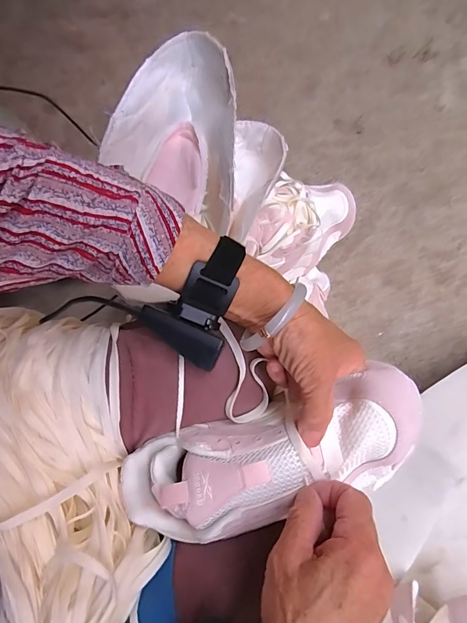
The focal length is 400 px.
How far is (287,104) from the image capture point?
88.4 centimetres

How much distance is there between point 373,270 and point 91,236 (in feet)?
2.089

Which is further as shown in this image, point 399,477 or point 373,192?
point 373,192

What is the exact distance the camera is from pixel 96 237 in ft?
0.834

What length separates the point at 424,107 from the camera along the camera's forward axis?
849 mm

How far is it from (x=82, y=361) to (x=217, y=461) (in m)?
0.149

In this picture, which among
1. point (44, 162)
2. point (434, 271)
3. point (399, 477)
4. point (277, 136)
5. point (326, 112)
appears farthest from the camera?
point (326, 112)

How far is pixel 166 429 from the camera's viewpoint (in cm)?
33.9

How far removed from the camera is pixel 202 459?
1.012 feet

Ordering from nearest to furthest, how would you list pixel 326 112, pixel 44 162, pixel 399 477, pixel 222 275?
pixel 44 162, pixel 222 275, pixel 399 477, pixel 326 112

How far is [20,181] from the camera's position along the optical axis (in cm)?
22.8

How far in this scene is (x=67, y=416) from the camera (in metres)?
0.329

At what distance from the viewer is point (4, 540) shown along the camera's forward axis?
292mm

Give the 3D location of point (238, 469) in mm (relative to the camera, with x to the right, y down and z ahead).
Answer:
(4, 117, 293)

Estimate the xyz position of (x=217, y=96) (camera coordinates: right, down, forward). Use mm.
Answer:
(-15, -193, 355)

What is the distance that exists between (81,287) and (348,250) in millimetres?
546

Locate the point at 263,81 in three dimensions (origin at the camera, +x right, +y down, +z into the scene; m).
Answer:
(0.068, -0.518, 0.890)

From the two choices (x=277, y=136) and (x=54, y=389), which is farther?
(x=277, y=136)

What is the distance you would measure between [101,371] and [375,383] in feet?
0.743

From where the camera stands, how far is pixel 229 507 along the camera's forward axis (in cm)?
29.1

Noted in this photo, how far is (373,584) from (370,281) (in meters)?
0.618

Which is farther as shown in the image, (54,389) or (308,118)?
(308,118)

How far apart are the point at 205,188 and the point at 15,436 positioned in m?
0.279
